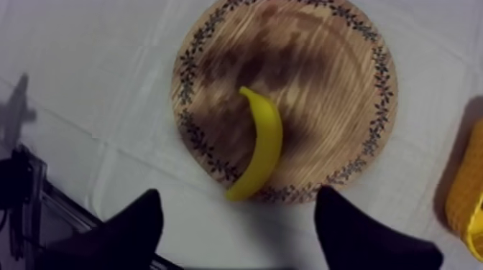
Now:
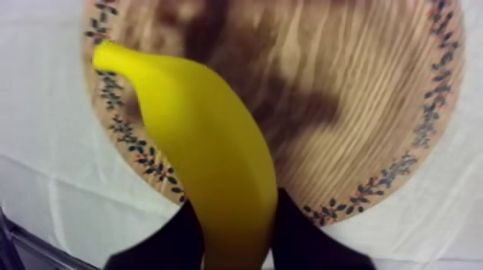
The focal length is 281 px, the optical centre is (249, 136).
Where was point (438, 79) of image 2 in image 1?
[379, 113]
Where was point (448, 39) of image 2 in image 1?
[387, 90]
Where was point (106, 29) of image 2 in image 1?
[193, 58]
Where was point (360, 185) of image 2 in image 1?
[328, 175]
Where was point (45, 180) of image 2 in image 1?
[106, 148]
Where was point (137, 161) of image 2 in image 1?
[190, 140]
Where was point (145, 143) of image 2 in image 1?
[198, 129]
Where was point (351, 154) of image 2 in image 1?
[323, 154]
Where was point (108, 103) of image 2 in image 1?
[182, 100]
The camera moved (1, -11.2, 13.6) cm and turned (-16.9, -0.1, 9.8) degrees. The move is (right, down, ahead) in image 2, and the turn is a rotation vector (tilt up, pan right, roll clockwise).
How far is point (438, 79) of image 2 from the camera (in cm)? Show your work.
Same point in image 1: (379, 113)
Lens distortion: too large to triangulate
Estimated depth ≈ 17.7 cm
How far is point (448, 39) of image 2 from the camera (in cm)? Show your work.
Same point in image 1: (387, 90)
Lens distortion: too large to triangulate
Estimated depth ≈ 16.4 cm
